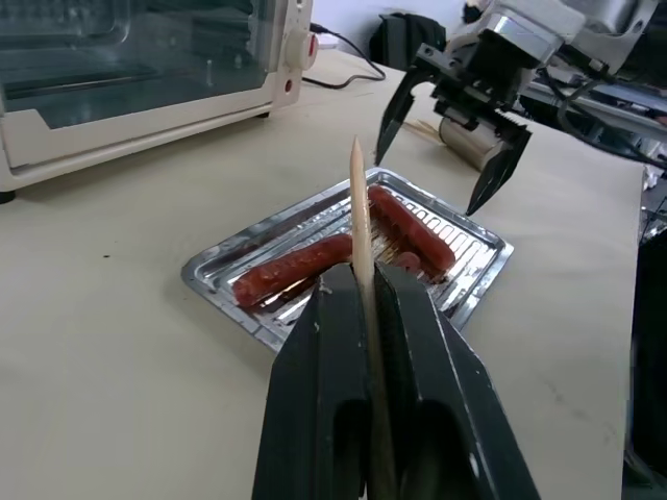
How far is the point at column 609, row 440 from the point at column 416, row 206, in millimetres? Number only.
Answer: 202
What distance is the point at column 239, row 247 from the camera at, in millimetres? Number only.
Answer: 248
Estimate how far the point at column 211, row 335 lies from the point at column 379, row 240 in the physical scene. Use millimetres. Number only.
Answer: 146
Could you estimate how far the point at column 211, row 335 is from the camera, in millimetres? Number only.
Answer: 195
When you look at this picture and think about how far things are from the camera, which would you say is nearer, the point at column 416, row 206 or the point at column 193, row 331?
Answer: point at column 193, row 331
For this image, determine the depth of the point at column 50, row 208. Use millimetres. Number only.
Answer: 255
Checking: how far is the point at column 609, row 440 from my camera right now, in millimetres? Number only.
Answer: 201
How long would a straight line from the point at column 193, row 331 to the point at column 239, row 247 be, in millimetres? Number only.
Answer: 67
